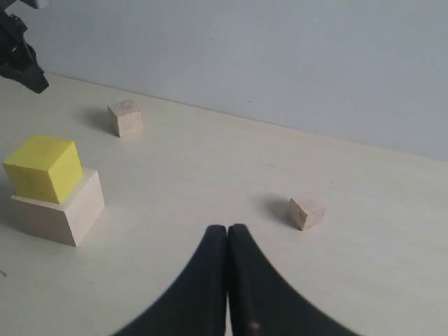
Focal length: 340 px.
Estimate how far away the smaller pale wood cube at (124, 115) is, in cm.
66.1
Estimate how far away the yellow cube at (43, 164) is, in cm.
43.7
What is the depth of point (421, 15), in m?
0.551
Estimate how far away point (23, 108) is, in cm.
74.8
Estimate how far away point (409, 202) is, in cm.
60.2
